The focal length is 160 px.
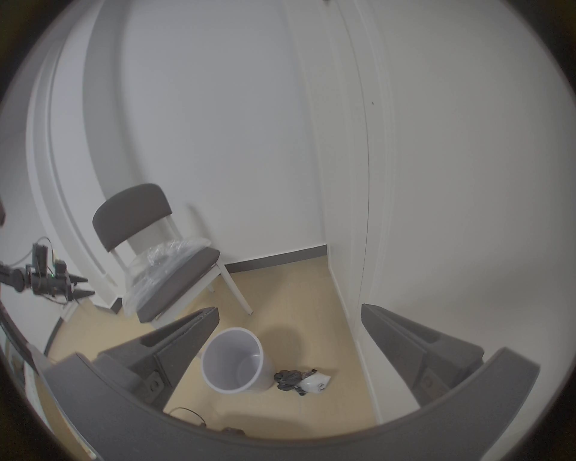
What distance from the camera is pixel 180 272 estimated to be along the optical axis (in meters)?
0.51

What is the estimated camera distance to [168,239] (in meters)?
0.94

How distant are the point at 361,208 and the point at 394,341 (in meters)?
0.26

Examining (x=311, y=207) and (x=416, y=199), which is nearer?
(x=416, y=199)

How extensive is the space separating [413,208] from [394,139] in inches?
3.20

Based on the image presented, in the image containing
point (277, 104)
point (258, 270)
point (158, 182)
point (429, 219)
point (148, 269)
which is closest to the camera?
point (429, 219)

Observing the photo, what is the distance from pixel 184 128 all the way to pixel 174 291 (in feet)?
2.57

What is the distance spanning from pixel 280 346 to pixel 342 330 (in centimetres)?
29.9

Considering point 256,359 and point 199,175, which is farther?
point 199,175

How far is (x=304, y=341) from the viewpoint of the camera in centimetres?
61.2

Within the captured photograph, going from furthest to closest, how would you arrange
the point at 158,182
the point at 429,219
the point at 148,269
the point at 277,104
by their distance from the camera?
1. the point at 158,182
2. the point at 277,104
3. the point at 148,269
4. the point at 429,219

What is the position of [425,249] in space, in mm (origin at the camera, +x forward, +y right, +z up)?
(133, 149, -20)

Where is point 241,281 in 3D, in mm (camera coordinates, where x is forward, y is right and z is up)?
(1026, -322, -348)

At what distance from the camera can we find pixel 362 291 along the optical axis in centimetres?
35.1

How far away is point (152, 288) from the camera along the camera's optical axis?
408 millimetres

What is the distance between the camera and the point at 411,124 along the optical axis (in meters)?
0.11

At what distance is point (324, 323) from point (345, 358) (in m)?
0.19

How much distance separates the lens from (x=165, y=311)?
39.1 cm

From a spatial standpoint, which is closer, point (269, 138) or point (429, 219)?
point (429, 219)

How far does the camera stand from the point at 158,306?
1.221 ft

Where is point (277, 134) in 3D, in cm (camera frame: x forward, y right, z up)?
(68.8, -5.4, 47.9)

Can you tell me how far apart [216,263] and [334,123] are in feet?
2.00

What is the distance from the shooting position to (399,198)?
16.3 cm
